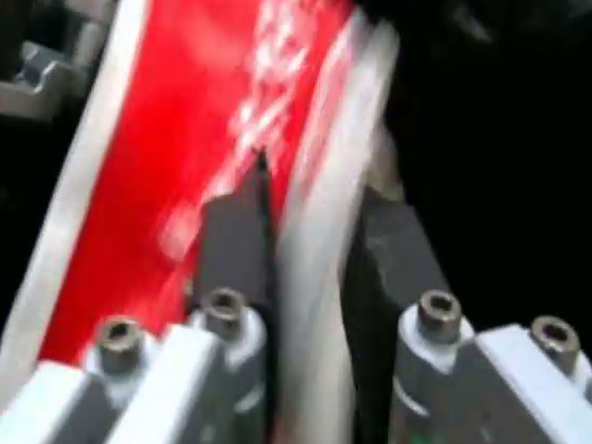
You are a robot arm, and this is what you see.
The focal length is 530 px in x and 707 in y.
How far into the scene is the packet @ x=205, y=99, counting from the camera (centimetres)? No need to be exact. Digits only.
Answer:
15
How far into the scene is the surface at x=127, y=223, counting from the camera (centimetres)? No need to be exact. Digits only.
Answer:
14
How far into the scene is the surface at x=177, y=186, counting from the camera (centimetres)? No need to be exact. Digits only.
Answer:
14
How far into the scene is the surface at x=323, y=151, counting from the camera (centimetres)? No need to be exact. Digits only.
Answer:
13
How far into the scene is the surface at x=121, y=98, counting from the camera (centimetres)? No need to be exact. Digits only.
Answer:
14
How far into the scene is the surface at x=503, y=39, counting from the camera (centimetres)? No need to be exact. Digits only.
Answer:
17
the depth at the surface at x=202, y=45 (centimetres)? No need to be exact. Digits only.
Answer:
15
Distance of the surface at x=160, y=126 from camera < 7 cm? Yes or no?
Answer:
No.
